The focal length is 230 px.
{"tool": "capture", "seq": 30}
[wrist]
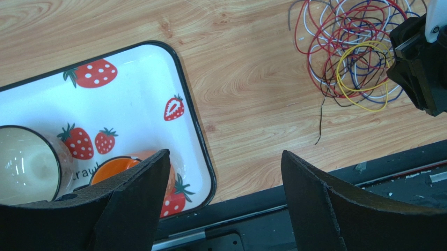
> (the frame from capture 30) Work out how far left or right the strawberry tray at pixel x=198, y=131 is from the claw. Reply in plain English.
Laterally, the strawberry tray at pixel x=198, y=131 lies away from the gripper tips by 4.3 cm to the left.
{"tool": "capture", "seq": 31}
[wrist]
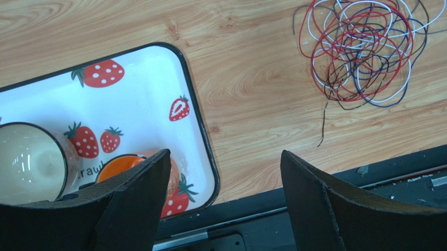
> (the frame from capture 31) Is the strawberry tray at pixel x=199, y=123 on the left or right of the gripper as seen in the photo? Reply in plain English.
Relative to the end effector, the strawberry tray at pixel x=199, y=123 falls on the left.
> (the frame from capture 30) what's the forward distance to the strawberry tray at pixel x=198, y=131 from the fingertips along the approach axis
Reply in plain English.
The gripper's remaining advance to be level with the strawberry tray at pixel x=198, y=131 is 13.2 cm.
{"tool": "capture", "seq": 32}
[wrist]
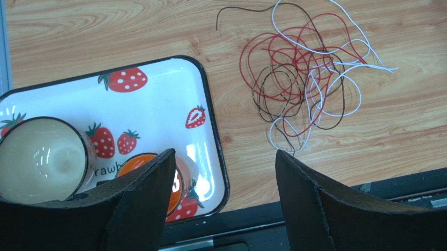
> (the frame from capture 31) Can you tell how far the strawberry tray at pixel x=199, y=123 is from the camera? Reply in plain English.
The strawberry tray at pixel x=199, y=123 appears at a camera distance of 34.4 cm.
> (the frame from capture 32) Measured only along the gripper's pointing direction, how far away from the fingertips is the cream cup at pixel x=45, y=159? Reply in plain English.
Measured along the approach axis, the fingertips are short of the cream cup at pixel x=45, y=159 by 10.2 cm.
